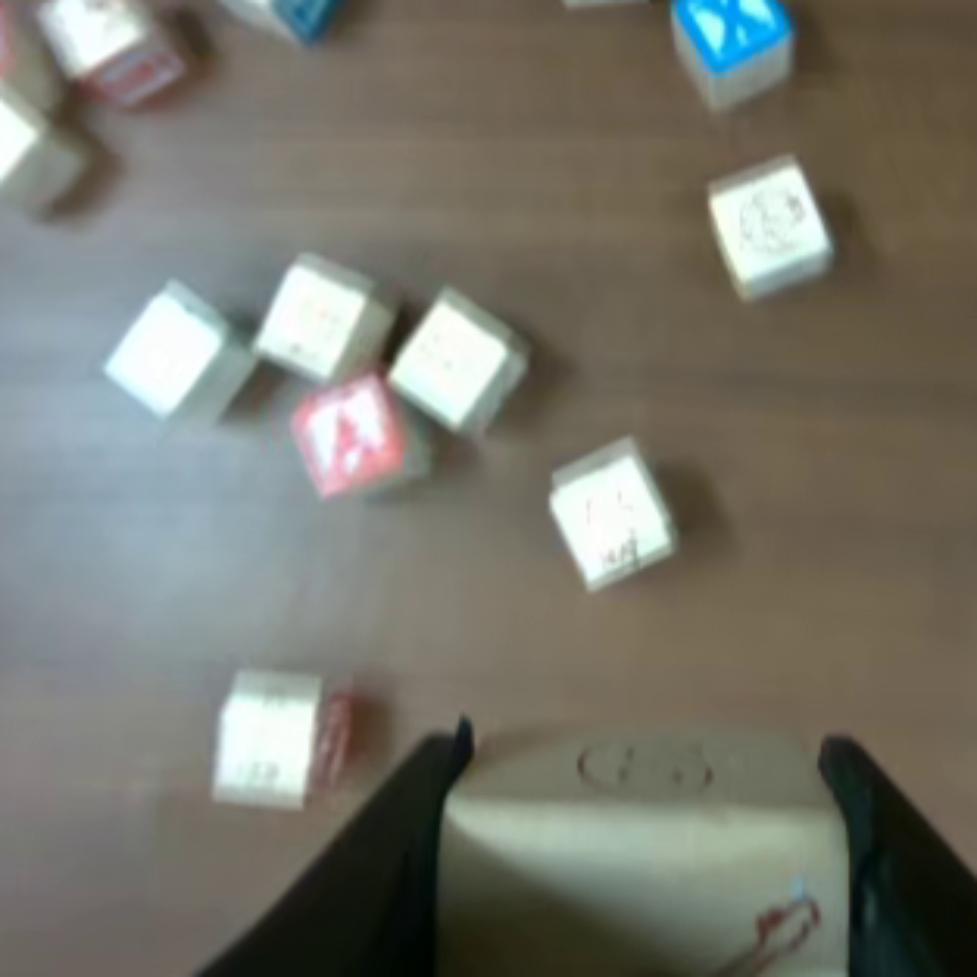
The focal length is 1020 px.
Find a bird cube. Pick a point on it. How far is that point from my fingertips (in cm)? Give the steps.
Where the fingertips would meet: pixel (640, 784), depth ≈ 9.5 cm
Bird cube: pixel (731, 23), depth ≈ 32.7 cm
Forward = object depth - fingertip depth = 32.7 - 9.5 = 23.2 cm
Right of the fingertips ≈ 2.9 cm
Down from the fingertips ≈ -16.1 cm
Distance = sqrt(forward^2 + right^2 + down^2) = sqrt(23.2^2 + 2.9^2 + (-16.1)^2) = 28.4 cm
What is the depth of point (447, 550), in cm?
34.6
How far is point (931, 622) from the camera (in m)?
0.327
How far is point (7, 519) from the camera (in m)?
0.364
